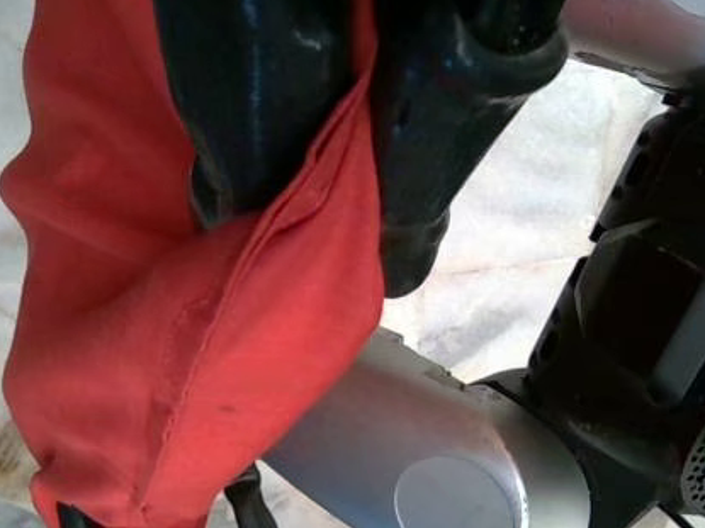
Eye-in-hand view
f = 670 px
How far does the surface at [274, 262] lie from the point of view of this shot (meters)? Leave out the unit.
0.064

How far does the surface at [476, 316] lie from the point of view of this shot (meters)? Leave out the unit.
1.081

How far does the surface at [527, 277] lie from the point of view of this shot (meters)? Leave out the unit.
1.078

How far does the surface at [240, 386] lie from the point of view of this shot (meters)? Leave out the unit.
0.073

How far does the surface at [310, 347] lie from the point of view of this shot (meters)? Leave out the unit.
0.072

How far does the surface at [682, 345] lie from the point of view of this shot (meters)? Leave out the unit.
0.227

